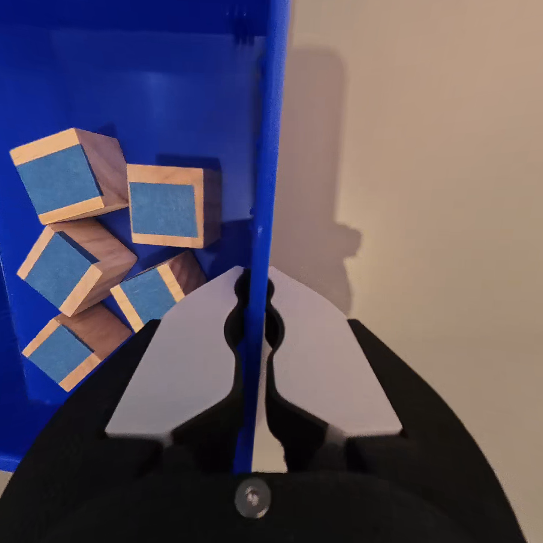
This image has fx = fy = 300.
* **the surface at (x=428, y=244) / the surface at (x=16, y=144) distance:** 26 centimetres
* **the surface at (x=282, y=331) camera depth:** 9 centimetres
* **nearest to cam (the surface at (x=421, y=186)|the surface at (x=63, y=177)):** the surface at (x=63, y=177)
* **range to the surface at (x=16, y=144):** 18 centimetres
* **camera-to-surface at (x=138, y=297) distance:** 16 centimetres
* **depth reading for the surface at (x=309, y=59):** 17 centimetres
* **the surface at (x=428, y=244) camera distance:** 19 centimetres
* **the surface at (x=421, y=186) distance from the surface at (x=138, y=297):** 17 centimetres
